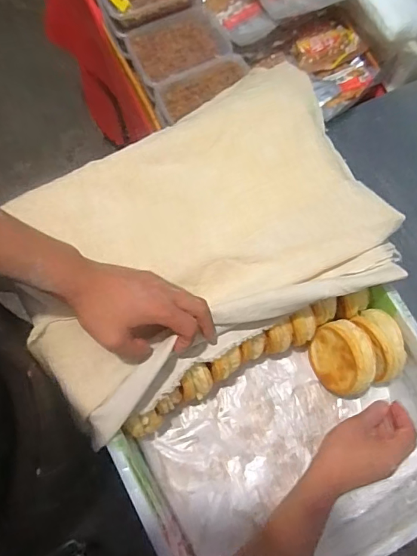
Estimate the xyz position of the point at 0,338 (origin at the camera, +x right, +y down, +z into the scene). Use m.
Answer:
(-0.209, 0.064, 0.469)

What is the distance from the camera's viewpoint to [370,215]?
602 millimetres

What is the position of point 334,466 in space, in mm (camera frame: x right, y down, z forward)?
(143, 214, 487)

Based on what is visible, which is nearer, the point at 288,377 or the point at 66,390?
the point at 66,390

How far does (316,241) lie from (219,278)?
0.136 metres

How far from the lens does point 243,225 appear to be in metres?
0.617

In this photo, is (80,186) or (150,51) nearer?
(80,186)

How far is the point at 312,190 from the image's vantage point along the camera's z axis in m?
0.620

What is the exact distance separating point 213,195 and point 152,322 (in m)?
0.225

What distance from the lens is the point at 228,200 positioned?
0.630 metres

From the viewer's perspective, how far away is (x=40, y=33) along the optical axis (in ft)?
6.627

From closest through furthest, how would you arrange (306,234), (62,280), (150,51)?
(62,280) < (306,234) < (150,51)

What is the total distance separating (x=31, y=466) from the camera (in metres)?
0.445

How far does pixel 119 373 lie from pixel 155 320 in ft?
0.311

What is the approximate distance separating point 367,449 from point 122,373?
0.975 ft

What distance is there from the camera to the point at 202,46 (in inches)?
34.50

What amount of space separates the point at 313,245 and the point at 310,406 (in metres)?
0.238

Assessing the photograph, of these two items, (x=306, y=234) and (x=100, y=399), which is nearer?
(x=100, y=399)

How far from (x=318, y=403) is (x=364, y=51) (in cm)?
69.1

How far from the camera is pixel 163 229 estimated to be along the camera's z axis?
0.617m

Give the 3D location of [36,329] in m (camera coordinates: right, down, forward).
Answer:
(-0.205, 0.066, 0.557)

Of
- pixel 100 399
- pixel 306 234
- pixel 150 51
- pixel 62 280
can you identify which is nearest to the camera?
pixel 62 280

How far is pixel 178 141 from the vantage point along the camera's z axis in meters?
0.651
